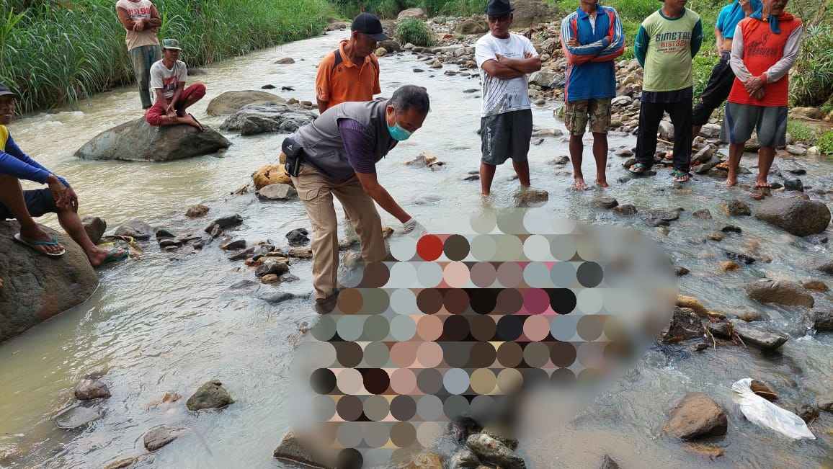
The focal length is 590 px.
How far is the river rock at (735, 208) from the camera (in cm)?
513.7
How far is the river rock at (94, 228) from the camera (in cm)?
525.0
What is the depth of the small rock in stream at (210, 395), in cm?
310.0
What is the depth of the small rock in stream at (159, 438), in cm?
286.9
